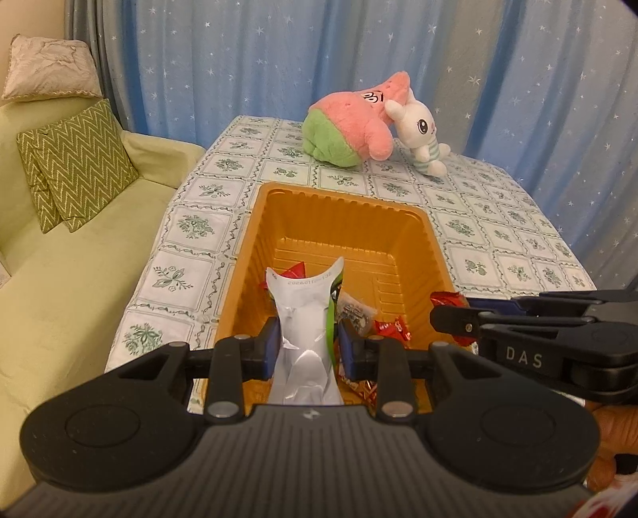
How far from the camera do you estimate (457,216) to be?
0.486 meters

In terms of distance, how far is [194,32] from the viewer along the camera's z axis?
2.472 feet

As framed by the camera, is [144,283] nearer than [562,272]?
Yes

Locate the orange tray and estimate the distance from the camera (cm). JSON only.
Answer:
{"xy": [247, 255], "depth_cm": 26.8}

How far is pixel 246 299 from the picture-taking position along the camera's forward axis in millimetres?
249

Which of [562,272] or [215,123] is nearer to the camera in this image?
[562,272]

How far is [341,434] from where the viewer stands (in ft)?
0.175

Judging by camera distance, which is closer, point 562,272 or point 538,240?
point 562,272

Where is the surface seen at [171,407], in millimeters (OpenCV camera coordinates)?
(-32, 36, 57)

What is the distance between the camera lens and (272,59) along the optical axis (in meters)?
0.769

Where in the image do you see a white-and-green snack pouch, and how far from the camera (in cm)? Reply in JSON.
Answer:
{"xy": [305, 319], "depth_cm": 14.9}

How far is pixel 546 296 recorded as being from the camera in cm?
15.0

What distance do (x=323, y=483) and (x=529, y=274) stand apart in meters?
0.524

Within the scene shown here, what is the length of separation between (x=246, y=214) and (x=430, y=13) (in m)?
0.759

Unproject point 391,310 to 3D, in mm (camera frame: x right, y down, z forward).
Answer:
(92, 66, 326)

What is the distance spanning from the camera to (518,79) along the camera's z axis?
0.597 metres

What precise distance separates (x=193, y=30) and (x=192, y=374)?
1.098 metres

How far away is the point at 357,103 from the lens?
1.597ft

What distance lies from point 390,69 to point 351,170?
0.431 meters
